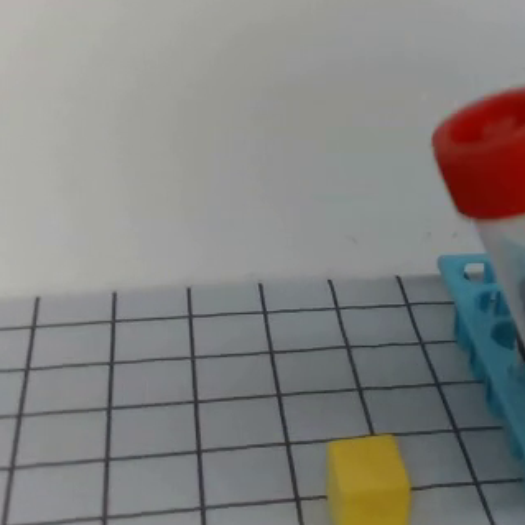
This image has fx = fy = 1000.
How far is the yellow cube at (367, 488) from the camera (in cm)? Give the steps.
Physical size: about 4.4 cm
Opposite edges: (328, 488), (408, 488)
Size in pixels = 408 - 328 = 80 px
Depth = focal length * physical size / size in pixels = 1000 * 4.4 / 80 = 55.0 cm
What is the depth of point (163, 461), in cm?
57.0
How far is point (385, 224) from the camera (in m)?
0.728
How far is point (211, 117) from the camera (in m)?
0.662
